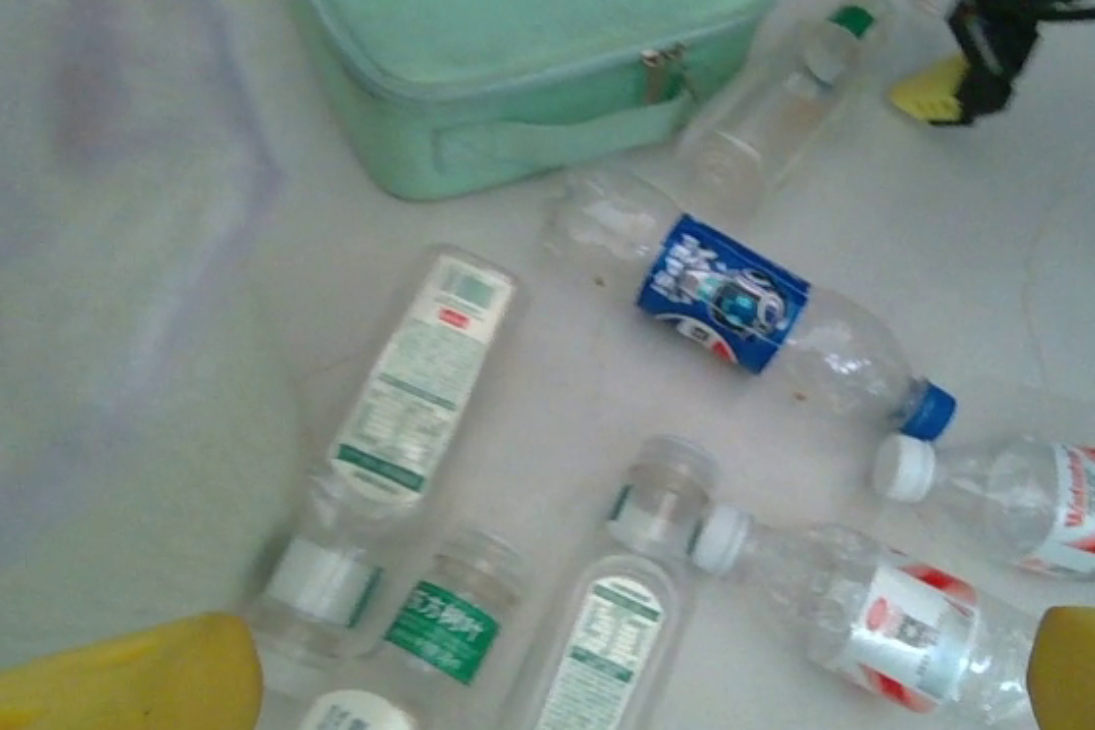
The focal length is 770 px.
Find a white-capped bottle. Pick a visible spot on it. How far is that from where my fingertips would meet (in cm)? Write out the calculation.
Where the fingertips would meet: pixel (641, 651), depth ≈ 9.4 cm
White-capped bottle: pixel (1084, 513), depth ≈ 35.6 cm
Ahead = object depth − fingertip depth = 35.6 − 9.4 = 26.2 cm
Right of the fingertips ≈ 21.0 cm
Down from the fingertips ≈ 3.5 cm
Distance = √(ahead² + right² + down²) = √(26.2² + 21.0² + 3.5²) = 33.8 cm
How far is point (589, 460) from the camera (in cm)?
39.6
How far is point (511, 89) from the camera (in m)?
0.381
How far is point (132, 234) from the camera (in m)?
0.141
